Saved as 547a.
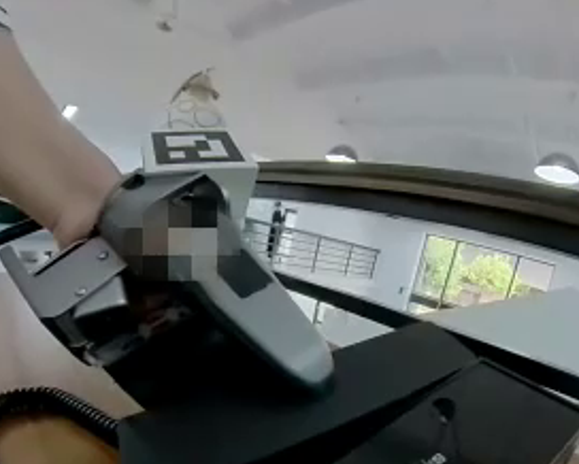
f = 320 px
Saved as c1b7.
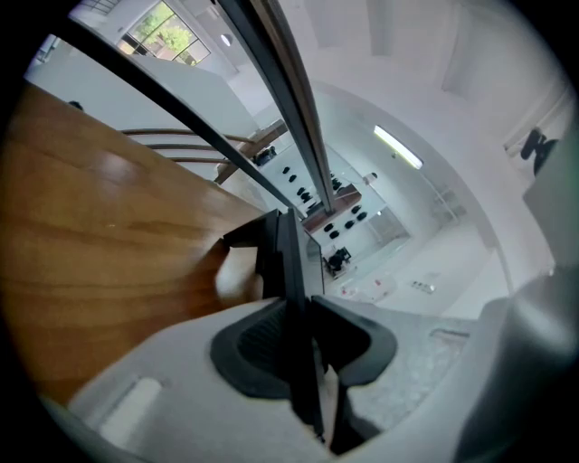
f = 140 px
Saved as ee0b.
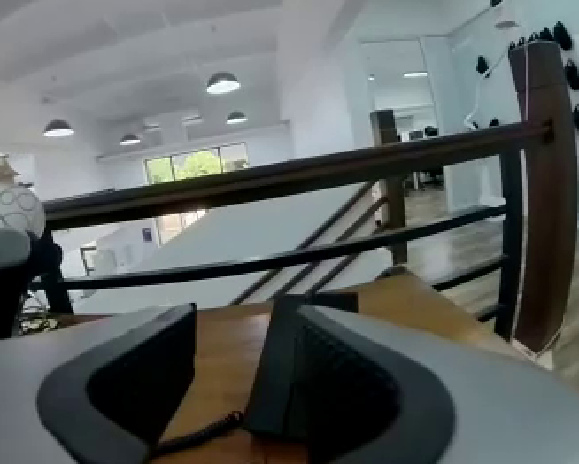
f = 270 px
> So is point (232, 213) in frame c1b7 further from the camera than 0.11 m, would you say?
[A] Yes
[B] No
A
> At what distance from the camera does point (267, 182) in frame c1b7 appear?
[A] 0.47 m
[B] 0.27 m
A
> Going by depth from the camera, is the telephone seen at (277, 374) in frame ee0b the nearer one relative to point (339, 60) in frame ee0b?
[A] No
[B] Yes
B
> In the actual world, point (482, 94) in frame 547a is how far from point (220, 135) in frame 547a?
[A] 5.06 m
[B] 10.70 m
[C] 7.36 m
A
